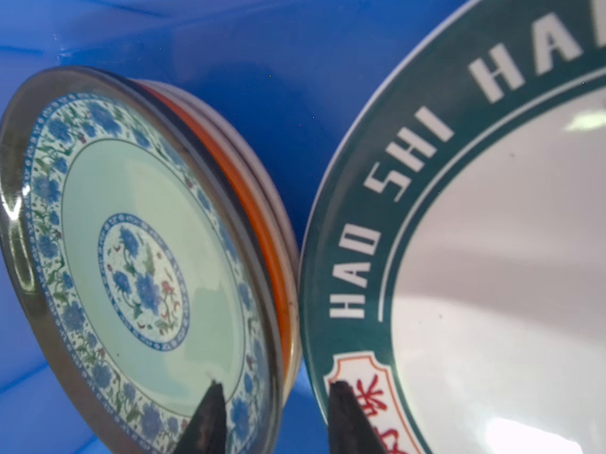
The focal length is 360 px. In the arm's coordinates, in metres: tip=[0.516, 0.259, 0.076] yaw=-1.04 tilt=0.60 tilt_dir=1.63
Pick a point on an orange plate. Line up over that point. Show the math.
Orange plate: pixel (253, 207)
Going straight down, the gripper lands at: (294, 372)
Offset right in the picture ≈ -0.017 m
Offset up in the picture ≈ 0.044 m
Picture right, in the arm's axes = (cos(yaw), sin(yaw)) = (cos(-1.04), sin(-1.04)) = (0.506, -0.862)
Picture up, in the arm's axes = (-sin(yaw), cos(yaw)) = (0.862, 0.506)
Move = offset right × picture right + offset up × picture up = -0.017 × (0.506, -0.862) + 0.044 × (0.862, 0.506) = (0.029, 0.037) m
Goal = tip + move = (0.516, 0.259) + (0.029, 0.037) = (0.545, 0.296) m
Distance to move = √(0.029² + 0.037²) = 0.047 m
Lined up before moving (within 0.02 m)? 0.047 ≥ 0.02, so no
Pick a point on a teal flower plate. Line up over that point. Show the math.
Teal flower plate: pixel (142, 274)
Going straight down, the gripper lands at: (294, 372)
Offset right in the picture ≈ -0.070 m
Offset up in the picture ≈ 0.012 m
Picture right, in the arm's axes = (cos(yaw), sin(yaw)) = (cos(-1.04), sin(-1.04)) = (0.506, -0.862)
Picture up, in the arm's axes = (-sin(yaw), cos(yaw)) = (0.862, 0.506)
Move = offset right × picture right + offset up × picture up = -0.070 × (0.506, -0.862) + 0.012 × (0.862, 0.506) = (-0.025, 0.066) m
Goal = tip + move = (0.516, 0.259) + (-0.025, 0.066) = (0.491, 0.325) m
Distance to move = √((-0.025)² + 0.066²) = 0.071 m
Lined up before moving (within 0.02 m)? 0.071 ≥ 0.02, so no
